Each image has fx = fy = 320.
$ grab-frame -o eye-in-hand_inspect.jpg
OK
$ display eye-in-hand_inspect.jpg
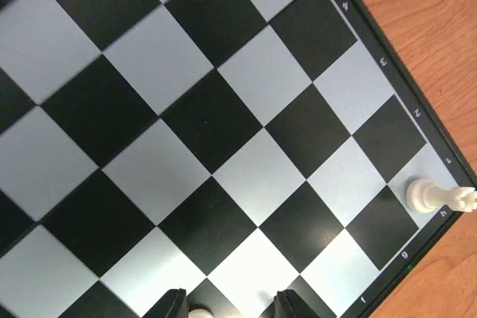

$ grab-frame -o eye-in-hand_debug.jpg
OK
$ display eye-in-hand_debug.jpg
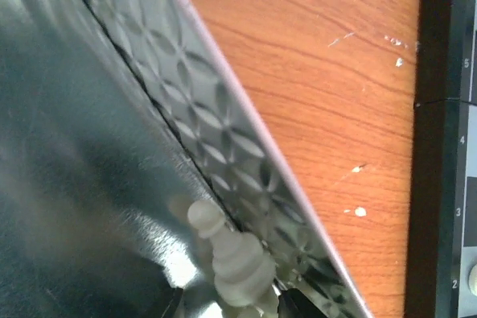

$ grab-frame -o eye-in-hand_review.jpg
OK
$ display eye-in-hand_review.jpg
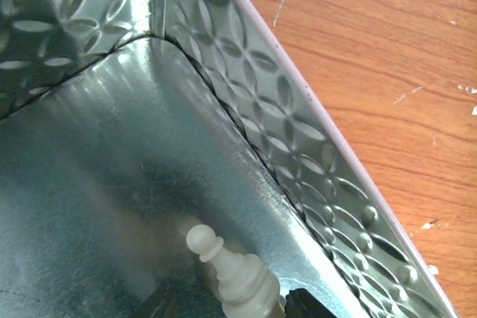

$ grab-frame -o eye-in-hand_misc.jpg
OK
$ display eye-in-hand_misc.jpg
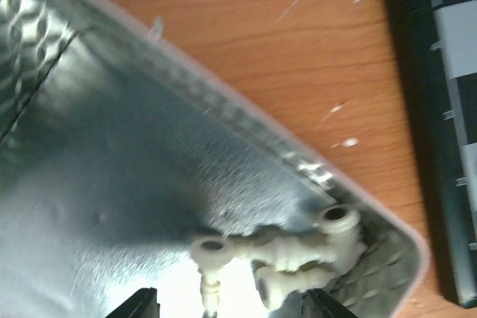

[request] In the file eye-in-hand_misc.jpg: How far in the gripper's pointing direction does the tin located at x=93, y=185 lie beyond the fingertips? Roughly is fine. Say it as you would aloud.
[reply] sixty-five millimetres
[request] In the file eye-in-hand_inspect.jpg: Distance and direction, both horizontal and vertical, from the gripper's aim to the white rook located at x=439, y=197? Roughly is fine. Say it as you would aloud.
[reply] right: ninety-seven millimetres, up: nine millimetres
